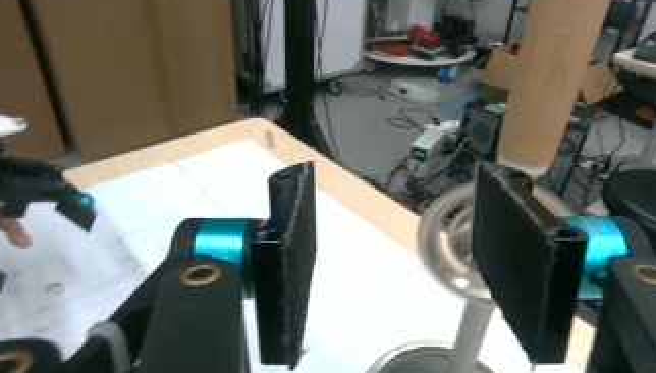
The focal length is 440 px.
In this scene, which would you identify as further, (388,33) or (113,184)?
(388,33)

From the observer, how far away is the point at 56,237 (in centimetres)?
54.0

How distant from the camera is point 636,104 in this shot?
7.662 feet

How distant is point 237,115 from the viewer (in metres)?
2.276

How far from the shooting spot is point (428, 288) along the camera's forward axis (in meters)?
0.482

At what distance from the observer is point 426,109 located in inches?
96.20

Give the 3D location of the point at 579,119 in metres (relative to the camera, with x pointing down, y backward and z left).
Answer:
(-0.247, -1.574, -0.924)

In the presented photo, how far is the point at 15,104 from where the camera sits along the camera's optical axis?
5.635 feet

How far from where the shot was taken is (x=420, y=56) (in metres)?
2.808

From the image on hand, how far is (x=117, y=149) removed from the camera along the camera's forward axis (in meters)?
1.965

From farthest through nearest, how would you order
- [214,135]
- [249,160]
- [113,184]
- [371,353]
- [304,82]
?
[304,82], [214,135], [249,160], [113,184], [371,353]

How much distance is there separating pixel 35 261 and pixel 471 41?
3192 mm

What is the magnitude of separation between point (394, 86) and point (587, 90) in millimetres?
1065

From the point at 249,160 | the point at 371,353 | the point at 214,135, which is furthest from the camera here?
the point at 214,135

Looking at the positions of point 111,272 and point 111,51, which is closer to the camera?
point 111,272

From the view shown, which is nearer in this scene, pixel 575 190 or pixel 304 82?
pixel 304 82

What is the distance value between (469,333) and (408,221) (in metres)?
0.305

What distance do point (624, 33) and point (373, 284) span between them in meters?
2.675

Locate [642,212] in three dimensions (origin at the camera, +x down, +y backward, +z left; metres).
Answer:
(0.059, -0.947, -0.701)

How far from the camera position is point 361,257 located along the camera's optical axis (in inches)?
20.52

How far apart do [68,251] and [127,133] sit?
5.176 ft

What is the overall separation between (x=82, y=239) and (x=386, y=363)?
383 mm

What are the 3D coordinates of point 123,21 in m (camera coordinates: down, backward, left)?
(-0.642, -1.749, 0.794)
